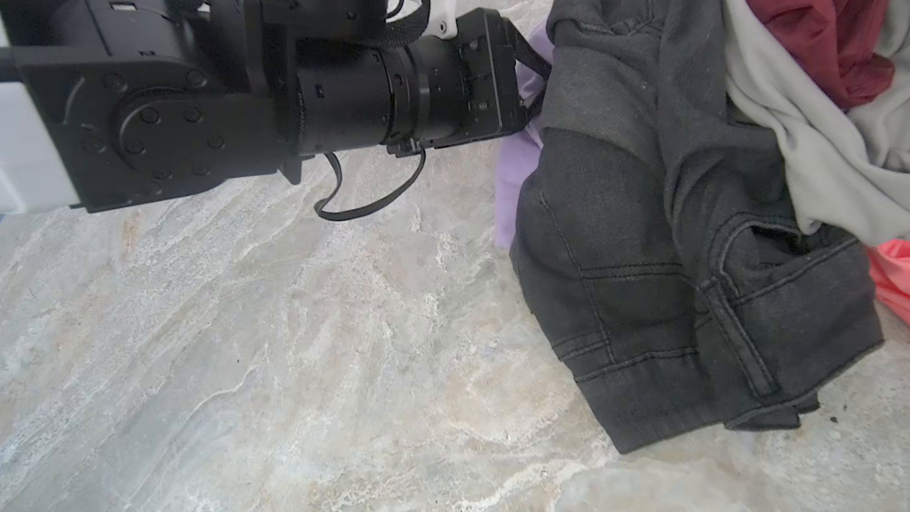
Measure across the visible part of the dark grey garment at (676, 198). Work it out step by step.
Actual size: about 16.7 cm
Edge pixels: (516, 271), (779, 153)
Size in the image = sqrt((779 - 516)^2 + (271 - 153)^2) = 288 px
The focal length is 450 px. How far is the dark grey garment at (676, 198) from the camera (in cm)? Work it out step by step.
Depth = focal length * actual size / size in the image = 450 * 16.7 / 288 = 26.1 cm
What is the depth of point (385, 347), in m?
0.355
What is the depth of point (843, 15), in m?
0.222
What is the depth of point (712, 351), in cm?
24.1
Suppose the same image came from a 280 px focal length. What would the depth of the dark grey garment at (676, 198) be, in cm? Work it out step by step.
Depth = focal length * actual size / size in the image = 280 * 16.7 / 288 = 16.2 cm
